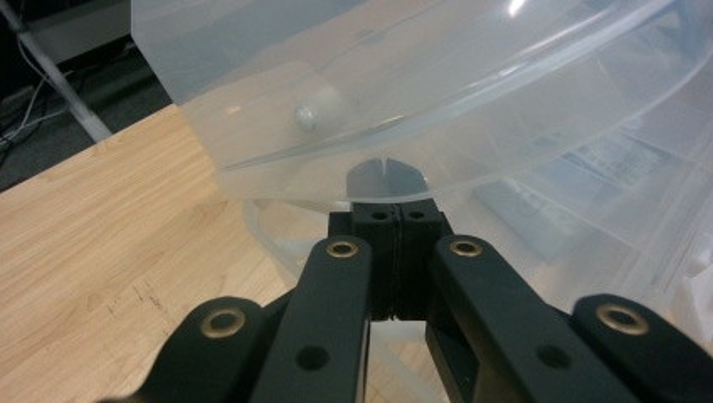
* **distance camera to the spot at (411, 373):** 22.9cm.
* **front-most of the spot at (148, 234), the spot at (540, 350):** The spot at (540, 350).
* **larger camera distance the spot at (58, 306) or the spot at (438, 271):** The spot at (58, 306).
